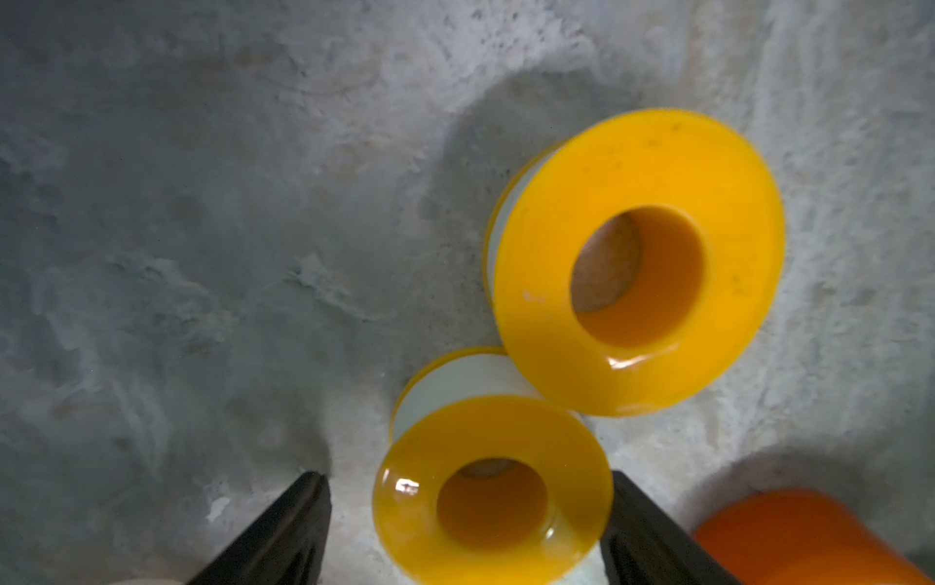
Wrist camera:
Q: From the wrist camera's view, on which side of the gripper, right or left, could another object sit while sharing the orange plastic spool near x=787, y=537's side?
A: right
Q: For a person standing opposite the camera and facing it, which side of the yellow roll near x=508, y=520 is the orange plastic spool on from their point of view, right or left?
A: left
